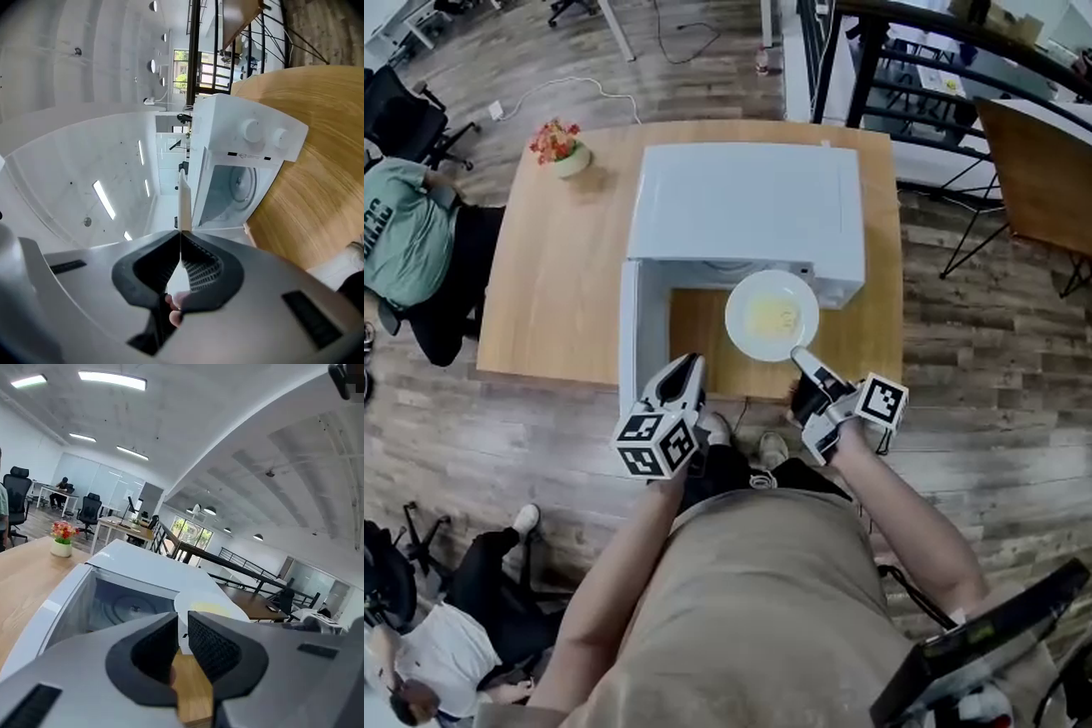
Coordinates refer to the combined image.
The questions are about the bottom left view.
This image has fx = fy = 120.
In the depth comparison of pixel x=257, y=468 and pixel x=245, y=595, the closer one is pixel x=245, y=595.
In the depth comparison of pixel x=107, y=451 and pixel x=123, y=641, the closer one is pixel x=123, y=641.
In the depth comparison of pixel x=263, y=554 and pixel x=109, y=643, the closer one is pixel x=109, y=643.
Along the camera's viewing axis, pixel x=283, y=489 is 2.81 m out.
Taking depth into account, pixel x=263, y=554 and pixel x=123, y=641 are 6.52 m apart.
